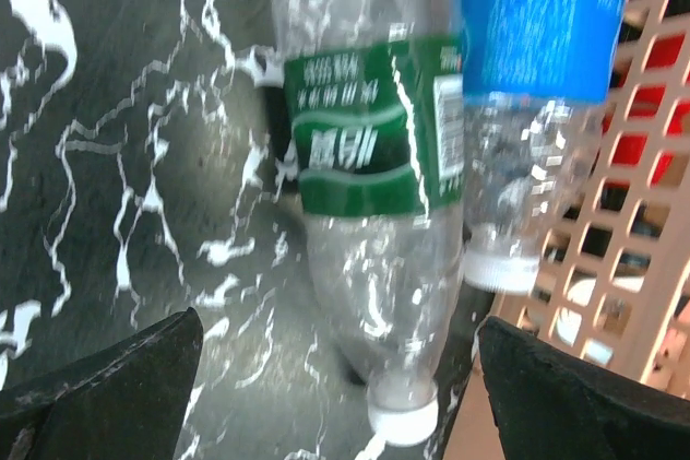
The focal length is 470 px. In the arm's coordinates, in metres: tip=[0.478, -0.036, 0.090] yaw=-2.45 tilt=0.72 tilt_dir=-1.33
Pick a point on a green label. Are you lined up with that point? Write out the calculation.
Green label: pixel (373, 95)
Going straight down, the gripper lands at: (286, 274)
Gap right in the picture: about 0.015 m
Gap up in the picture: about 0.070 m
Picture right, in the arm's axes = (cos(yaw), sin(yaw)) = (cos(-2.45), sin(-2.45)) = (-0.770, -0.638)
Picture up, in the arm's axes = (-sin(yaw), cos(yaw)) = (0.638, -0.770)
Move = gap right * picture right + gap up * picture up = 0.015 * (-0.770, -0.638) + 0.070 * (0.638, -0.770) = (0.033, -0.063) m
Target = tip + move = (0.478, -0.036) + (0.033, -0.063) = (0.511, -0.099) m
Distance to move = sqrt(0.033^2 + (-0.063)^2) = 0.071 m
Lined up (within 0.02 m)? 0.071 >= 0.02, so no
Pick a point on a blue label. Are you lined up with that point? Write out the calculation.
Blue label: pixel (537, 43)
Going straight down, the gripper lands at: (286, 274)
Gap right in the picture: about 0.076 m
Gap up in the picture: about 0.090 m
Picture right, in the arm's axes = (cos(yaw), sin(yaw)) = (cos(-2.45), sin(-2.45)) = (-0.770, -0.638)
Picture up, in the arm's axes = (-sin(yaw), cos(yaw)) = (0.638, -0.770)
Move = gap right * picture right + gap up * picture up = 0.076 * (-0.770, -0.638) + 0.090 * (0.638, -0.770) = (-0.001, -0.118) m
Target = tip + move = (0.478, -0.036) + (-0.001, -0.118) = (0.477, -0.154) m
Distance to move = sqrt((-0.001)^2 + (-0.118)^2) = 0.118 m
Lined up (within 0.02 m)? 0.118 >= 0.02, so no
